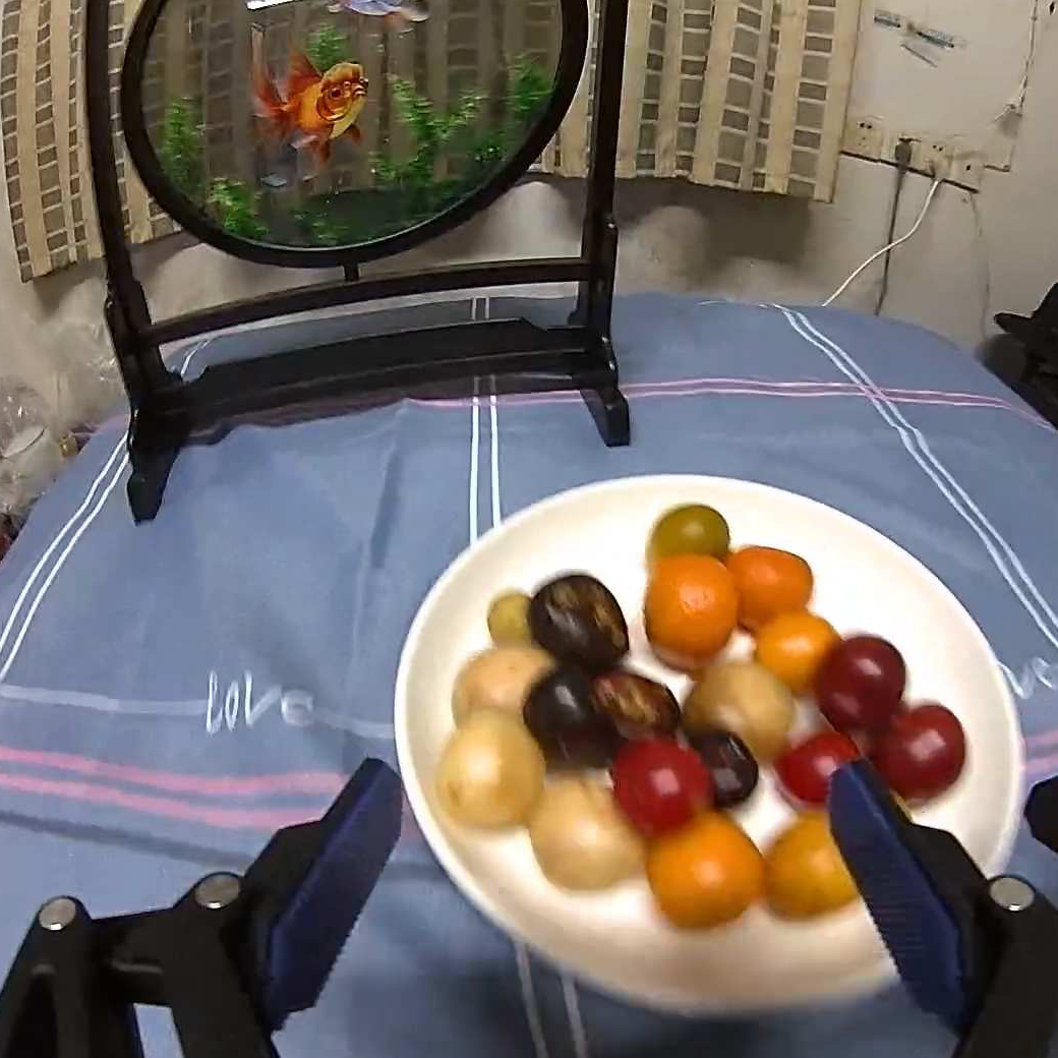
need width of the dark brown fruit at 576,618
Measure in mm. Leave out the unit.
43
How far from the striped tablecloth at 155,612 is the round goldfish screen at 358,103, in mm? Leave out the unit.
324
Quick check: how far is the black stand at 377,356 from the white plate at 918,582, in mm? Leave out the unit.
372
